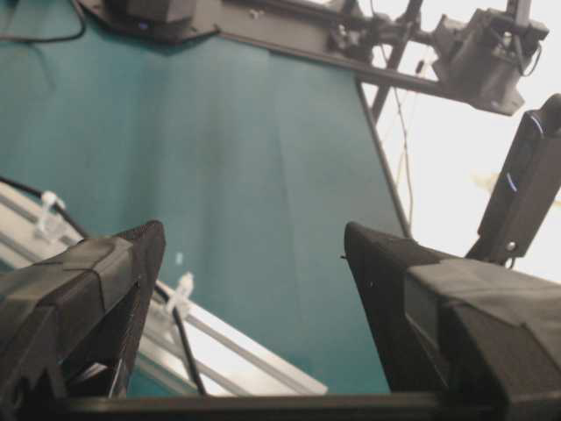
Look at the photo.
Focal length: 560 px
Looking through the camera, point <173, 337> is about 0.407 m away.
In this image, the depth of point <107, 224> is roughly 0.494 m.
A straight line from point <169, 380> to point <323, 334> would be 0.148 m long.
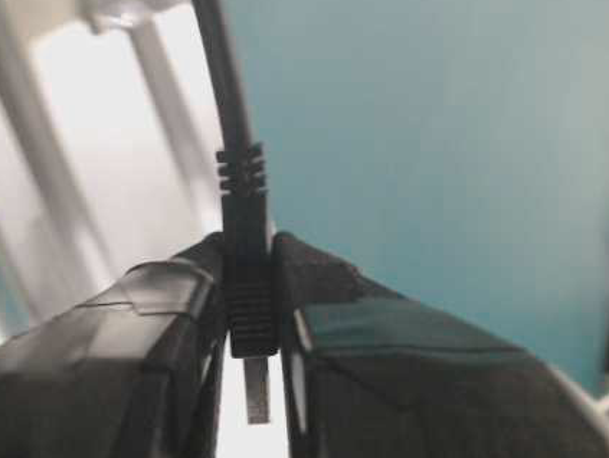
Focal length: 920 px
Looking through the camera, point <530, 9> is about 0.319 m away.
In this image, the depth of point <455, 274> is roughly 0.290 m.
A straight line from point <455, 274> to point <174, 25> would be 0.146 m long.
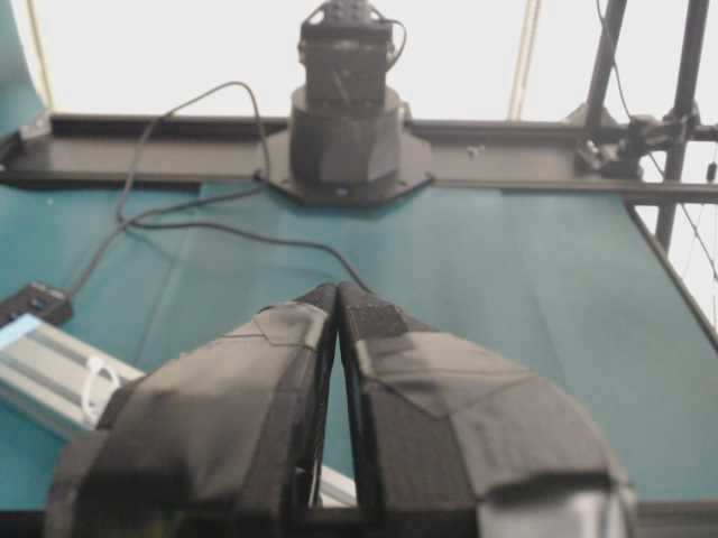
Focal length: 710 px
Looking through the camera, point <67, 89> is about 1.518 m away.
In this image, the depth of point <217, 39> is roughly 1.490 m.
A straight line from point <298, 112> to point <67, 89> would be 0.965 m long.
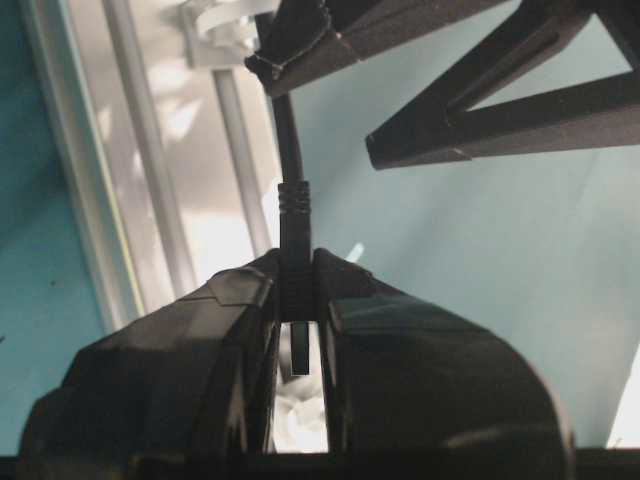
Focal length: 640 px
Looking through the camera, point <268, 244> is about 0.202 m away.
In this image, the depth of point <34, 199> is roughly 0.179 m.
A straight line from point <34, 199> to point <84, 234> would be 0.017 m long.
